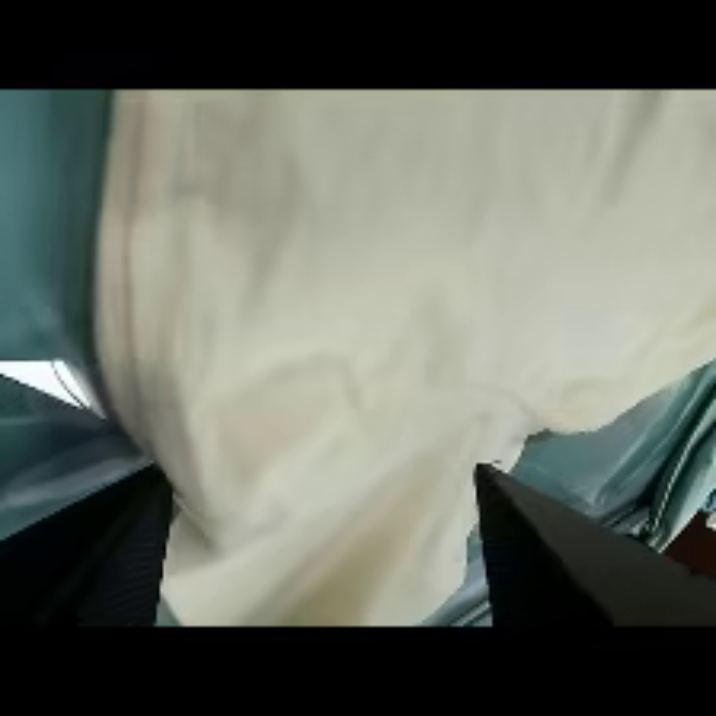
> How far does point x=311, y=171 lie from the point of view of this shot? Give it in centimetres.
Around 16.7 cm
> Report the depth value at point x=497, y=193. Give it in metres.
Around 0.227 m
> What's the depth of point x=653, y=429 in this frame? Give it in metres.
Around 0.534 m
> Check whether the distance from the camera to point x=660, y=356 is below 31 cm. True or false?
False
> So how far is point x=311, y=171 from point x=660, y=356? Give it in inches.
Around 13.4 in
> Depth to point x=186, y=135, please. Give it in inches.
Around 5.5 in
